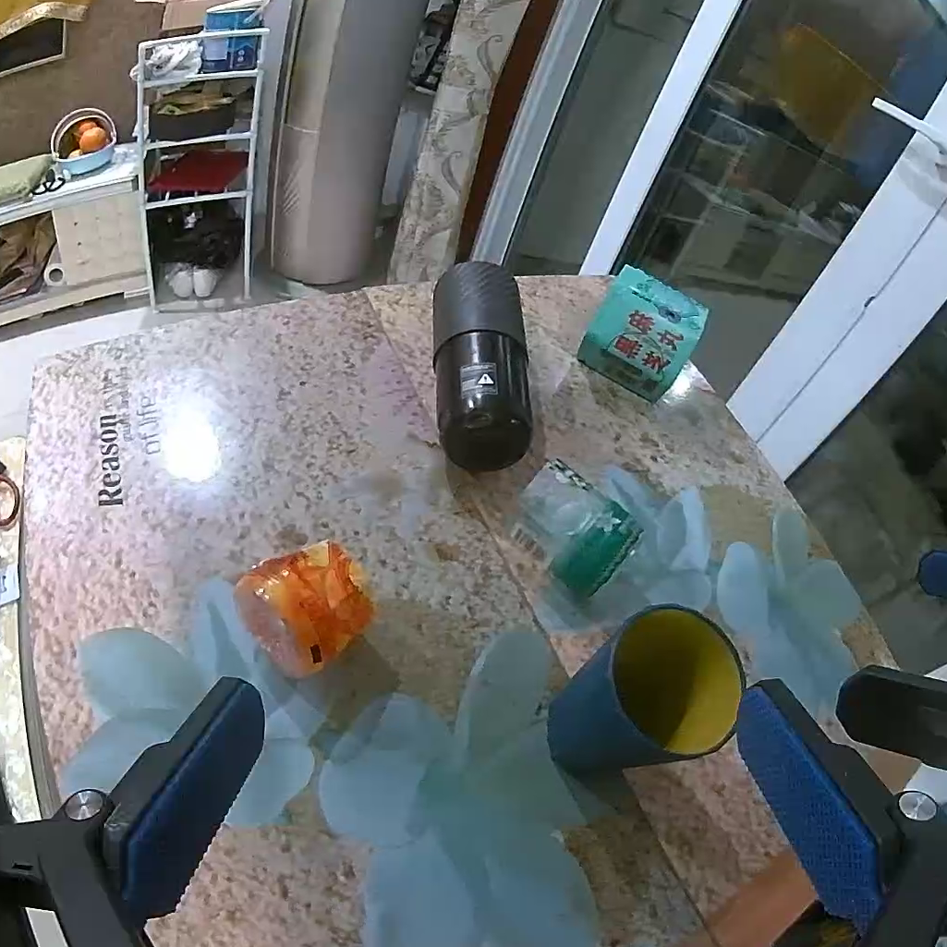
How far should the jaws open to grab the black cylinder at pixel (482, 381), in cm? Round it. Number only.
7

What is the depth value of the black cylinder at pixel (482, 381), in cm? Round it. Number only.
38

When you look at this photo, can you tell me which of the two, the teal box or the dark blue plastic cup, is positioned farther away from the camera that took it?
teal box

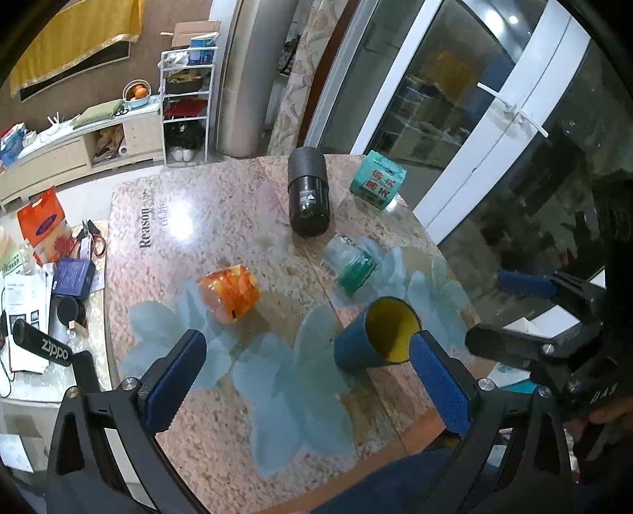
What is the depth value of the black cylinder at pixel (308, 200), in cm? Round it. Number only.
37

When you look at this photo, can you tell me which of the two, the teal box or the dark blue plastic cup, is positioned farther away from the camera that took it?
teal box

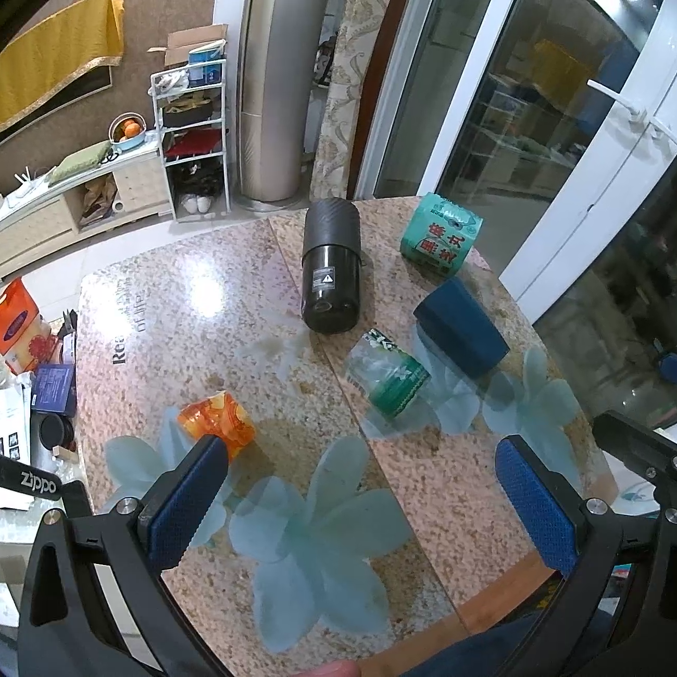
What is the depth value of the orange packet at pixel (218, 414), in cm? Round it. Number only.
26

